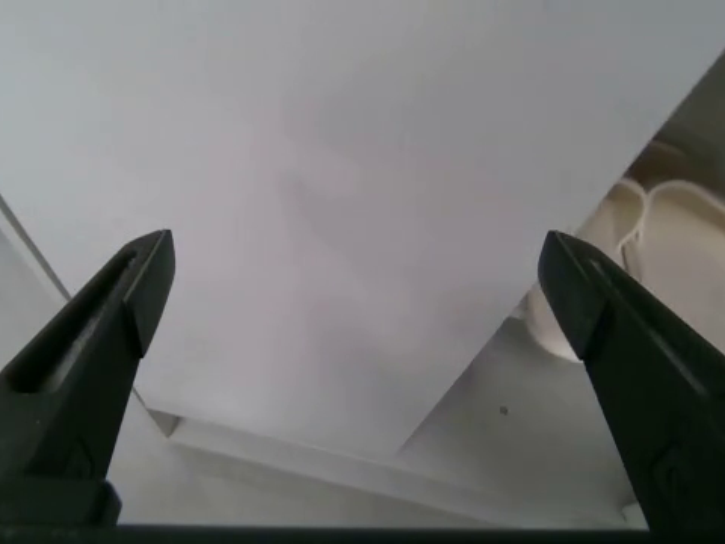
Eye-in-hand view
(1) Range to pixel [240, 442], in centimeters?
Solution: 59.2 cm.
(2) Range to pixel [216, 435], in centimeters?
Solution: 59.4 cm.
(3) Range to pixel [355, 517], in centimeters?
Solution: 56.1 cm.
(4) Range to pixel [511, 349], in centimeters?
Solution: 55.7 cm.
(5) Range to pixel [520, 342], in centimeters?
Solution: 56.3 cm.
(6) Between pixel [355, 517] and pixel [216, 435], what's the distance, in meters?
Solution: 0.191 m.
